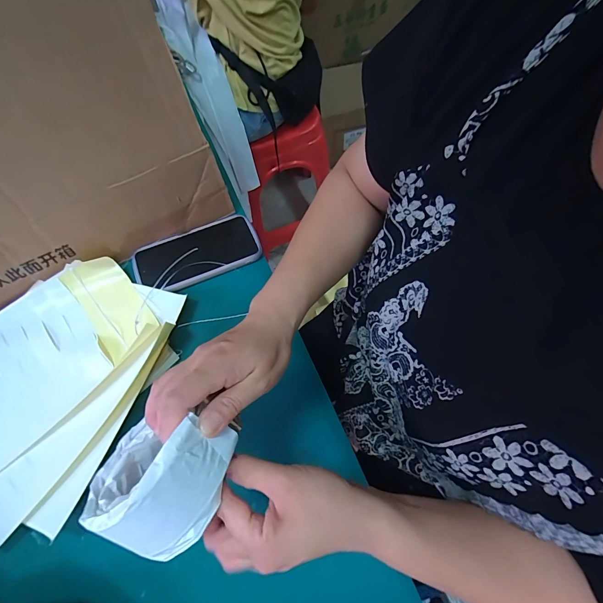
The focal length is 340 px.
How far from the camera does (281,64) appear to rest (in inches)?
31.22

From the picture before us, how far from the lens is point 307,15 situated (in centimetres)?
103.6

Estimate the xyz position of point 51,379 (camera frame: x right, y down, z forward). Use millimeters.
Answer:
(-300, 94, 405)

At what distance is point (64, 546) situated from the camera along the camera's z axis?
0.340 metres

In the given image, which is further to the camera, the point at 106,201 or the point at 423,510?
the point at 106,201

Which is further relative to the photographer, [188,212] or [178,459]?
[188,212]

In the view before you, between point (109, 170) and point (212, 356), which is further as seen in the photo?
point (109, 170)

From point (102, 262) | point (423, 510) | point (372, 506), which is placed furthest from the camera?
point (102, 262)

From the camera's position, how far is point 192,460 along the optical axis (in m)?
0.219

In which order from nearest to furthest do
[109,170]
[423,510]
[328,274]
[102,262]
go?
[423,510]
[328,274]
[109,170]
[102,262]

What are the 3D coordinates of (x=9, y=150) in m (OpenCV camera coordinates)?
(-0.304, -0.157, 0.352)

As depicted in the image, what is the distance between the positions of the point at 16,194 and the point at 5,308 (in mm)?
159

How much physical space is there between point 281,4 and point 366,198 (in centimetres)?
61.9

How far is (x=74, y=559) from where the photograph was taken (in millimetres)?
335

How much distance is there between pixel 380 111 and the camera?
0.889 ft

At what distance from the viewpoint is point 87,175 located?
398 millimetres

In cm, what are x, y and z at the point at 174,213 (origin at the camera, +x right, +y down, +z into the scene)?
(-17.8, -12.3, 47.5)

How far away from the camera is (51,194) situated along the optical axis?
0.389 metres

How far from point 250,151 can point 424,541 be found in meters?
0.926

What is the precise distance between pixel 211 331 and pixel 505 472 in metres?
0.339

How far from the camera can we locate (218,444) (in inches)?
9.42

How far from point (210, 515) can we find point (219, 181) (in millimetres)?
405

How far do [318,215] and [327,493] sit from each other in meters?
0.250
